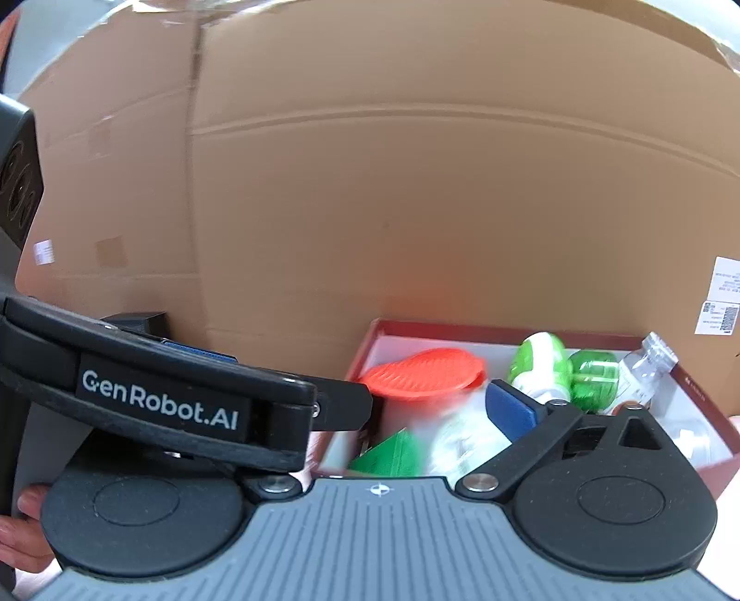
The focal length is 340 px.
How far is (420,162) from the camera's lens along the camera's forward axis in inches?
10.72

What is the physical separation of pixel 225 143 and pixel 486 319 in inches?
11.71

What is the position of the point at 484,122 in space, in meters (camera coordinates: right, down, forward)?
(0.090, -0.151, 0.252)

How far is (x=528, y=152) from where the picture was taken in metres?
0.254

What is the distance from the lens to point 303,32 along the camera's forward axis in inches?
9.62

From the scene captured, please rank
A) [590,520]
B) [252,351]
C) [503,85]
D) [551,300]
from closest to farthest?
[590,520] < [503,85] < [551,300] < [252,351]

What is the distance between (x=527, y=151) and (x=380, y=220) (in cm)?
14.0

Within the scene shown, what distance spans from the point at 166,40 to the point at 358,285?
357 millimetres

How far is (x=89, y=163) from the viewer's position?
0.997ft

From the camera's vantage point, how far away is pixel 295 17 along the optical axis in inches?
9.41

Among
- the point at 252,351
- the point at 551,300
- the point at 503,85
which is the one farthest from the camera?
the point at 252,351

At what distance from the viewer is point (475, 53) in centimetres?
23.2

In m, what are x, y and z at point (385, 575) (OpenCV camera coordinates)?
(0.001, 0.040, 0.040)

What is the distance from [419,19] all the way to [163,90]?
10.70 inches

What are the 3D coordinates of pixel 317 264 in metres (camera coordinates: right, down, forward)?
(-0.053, -0.037, 0.314)

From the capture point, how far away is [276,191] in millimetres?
298

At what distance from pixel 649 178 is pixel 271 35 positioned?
38.0 cm

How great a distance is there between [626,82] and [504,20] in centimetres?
12.7

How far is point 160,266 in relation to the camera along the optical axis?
1.113 ft

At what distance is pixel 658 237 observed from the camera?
25.3 cm

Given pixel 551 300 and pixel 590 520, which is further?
pixel 551 300

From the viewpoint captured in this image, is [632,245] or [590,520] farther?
[632,245]
